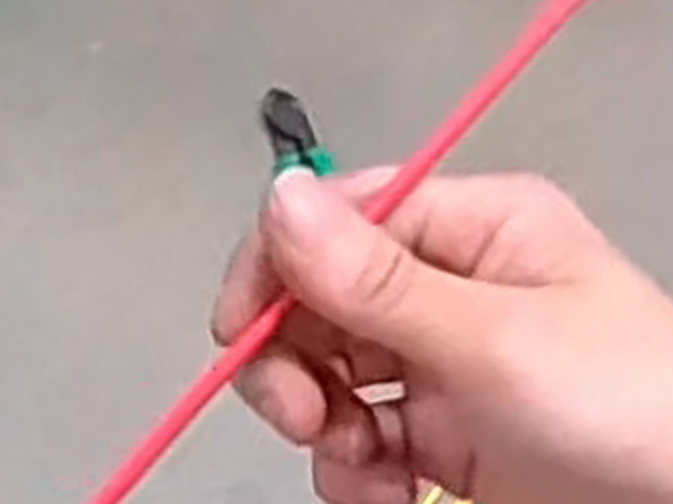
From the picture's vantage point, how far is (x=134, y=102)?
3.904ft

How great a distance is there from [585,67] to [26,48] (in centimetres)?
43.5

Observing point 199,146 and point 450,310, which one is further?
point 199,146

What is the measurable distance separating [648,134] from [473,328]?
0.899 metres

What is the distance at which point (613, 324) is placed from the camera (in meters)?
0.321

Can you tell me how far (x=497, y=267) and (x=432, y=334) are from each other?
26 millimetres

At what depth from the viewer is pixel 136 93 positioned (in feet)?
3.921

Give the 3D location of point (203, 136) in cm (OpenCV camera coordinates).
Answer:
(-10.0, -8.7, 117.4)

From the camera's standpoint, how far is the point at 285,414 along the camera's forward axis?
336 mm

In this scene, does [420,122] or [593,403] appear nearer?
[593,403]

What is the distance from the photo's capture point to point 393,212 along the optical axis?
34.6 cm

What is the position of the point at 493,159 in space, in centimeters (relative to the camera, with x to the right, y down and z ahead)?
(11.7, -6.9, 116.5)

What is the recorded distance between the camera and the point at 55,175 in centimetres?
115.4

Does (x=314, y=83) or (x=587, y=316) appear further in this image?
(x=314, y=83)

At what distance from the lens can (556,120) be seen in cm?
118.9

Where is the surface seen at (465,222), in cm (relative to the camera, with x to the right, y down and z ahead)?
(2.8, -0.6, 34.3)

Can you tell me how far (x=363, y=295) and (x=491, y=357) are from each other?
30 millimetres

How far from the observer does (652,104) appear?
3.941ft

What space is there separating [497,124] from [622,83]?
0.112 metres

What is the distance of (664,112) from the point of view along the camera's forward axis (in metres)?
1.196

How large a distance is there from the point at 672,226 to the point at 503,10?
237 millimetres
